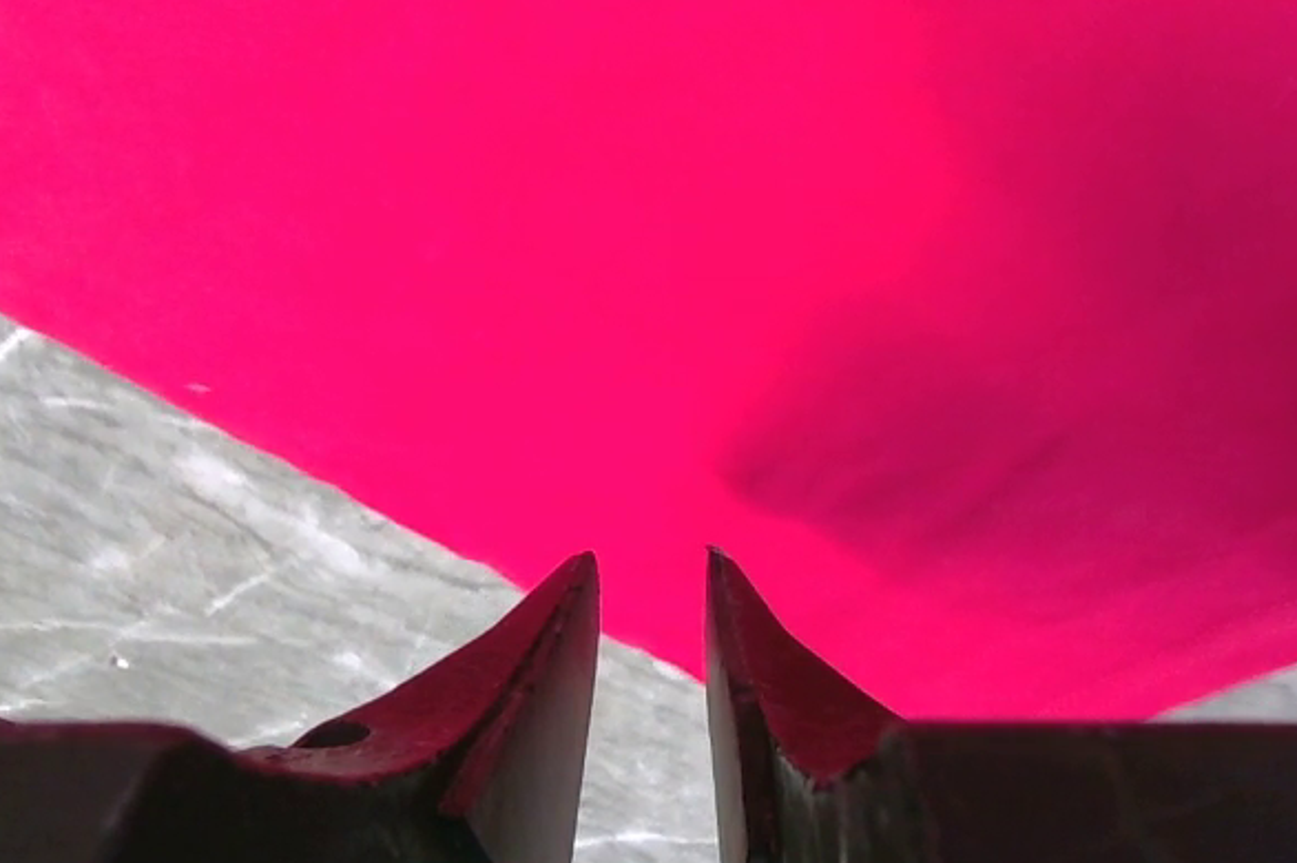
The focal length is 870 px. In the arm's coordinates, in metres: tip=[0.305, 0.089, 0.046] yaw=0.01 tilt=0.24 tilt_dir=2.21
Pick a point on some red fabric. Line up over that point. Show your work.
Red fabric: pixel (919, 273)
Where the gripper would land: (680, 441)
Error right in the image: about 0.041 m
Error up in the image: about 0.041 m
Image right, in the arm's axes = (cos(yaw), sin(yaw)) = (cos(0.01), sin(0.01)) = (1.000, 0.010)
Image up, in the arm's axes = (-sin(yaw), cos(yaw)) = (-0.010, 1.000)
Move = error right * image right + error up * image up = 0.041 * (1.000, 0.010) + 0.041 * (-0.010, 1.000) = (0.041, 0.041) m
Target = tip + move = (0.305, 0.089) + (0.041, 0.041) = (0.346, 0.130) m
Length of the move = sqrt(0.041^2 + 0.041^2) = 0.058 m
Lined up already (within 0.02 m)? 0.058 >= 0.02, so no
